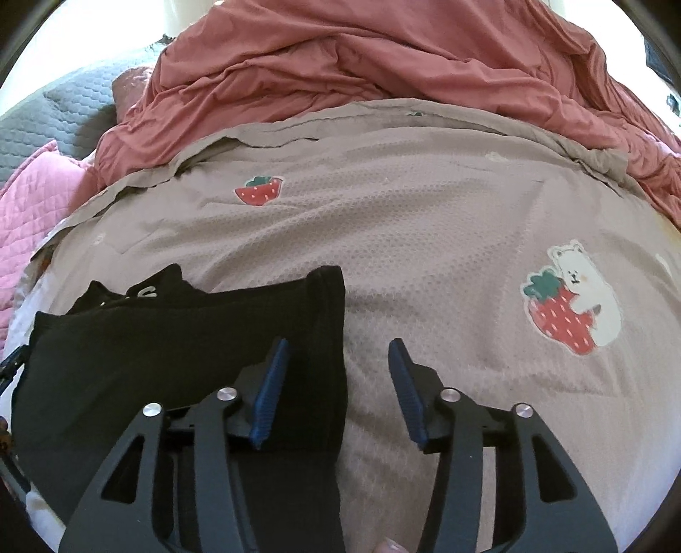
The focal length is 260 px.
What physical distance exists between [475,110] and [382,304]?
0.30 metres

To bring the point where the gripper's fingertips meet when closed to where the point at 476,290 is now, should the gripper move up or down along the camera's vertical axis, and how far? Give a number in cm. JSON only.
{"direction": "up", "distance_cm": 3.0}

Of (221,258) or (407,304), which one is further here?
(221,258)

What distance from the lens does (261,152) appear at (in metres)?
0.32

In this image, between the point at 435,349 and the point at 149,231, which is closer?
the point at 435,349

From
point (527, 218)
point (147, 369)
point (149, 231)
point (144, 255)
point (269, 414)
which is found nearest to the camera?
point (269, 414)

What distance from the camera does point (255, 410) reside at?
7.1cm

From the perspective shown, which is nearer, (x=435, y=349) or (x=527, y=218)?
(x=435, y=349)

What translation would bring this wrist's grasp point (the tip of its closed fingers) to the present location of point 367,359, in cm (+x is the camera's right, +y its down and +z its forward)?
(1.5, 0.7, 1.0)

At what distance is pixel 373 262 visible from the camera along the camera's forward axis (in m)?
0.18

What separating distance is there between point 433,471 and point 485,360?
0.212ft

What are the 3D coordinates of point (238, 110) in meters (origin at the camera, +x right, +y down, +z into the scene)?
(-0.170, -0.291, 0.355)

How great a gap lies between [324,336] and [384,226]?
106 millimetres

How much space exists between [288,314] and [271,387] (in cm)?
5.7

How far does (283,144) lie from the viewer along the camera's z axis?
12.74 inches

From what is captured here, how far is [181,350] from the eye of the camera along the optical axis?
133 mm

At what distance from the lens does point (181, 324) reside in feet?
0.48

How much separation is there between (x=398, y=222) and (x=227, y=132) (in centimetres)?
29.6

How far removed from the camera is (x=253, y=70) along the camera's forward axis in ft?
1.01

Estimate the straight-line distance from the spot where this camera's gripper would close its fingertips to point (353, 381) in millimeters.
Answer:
19

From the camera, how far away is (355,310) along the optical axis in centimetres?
15.9

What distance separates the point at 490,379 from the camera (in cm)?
11.1

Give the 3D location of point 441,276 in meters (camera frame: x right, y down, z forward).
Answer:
(0.067, -0.002, 0.161)

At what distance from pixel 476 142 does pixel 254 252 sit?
284mm

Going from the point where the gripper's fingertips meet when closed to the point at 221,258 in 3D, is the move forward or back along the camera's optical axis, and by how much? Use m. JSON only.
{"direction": "forward", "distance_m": 0.067}

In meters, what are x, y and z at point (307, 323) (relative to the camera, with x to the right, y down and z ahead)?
(-0.016, 0.023, 0.133)

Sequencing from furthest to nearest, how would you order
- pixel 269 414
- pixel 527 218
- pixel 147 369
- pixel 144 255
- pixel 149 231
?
pixel 149 231 → pixel 144 255 → pixel 527 218 → pixel 147 369 → pixel 269 414
